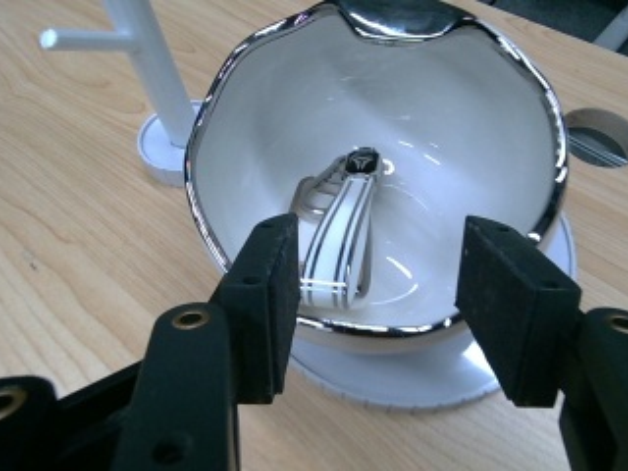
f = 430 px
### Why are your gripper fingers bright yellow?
They aren't yellow; my gripper fingers are black.

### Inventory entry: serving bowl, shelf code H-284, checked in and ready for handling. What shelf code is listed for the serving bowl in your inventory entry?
The listed shelf code is H-284.

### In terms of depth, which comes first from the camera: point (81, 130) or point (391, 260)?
Checking point (81, 130) against point (391, 260), the one with less depth is point (391, 260).

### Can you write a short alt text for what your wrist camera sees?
A robot gripper's black fingers reach toward a white bowl with a shiny silver rim, which holds a striped white and silver object, on a wood-grain table.

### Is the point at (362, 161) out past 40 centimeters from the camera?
No.

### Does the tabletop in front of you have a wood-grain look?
Yes, the tabletop has a light wood-grain pattern.

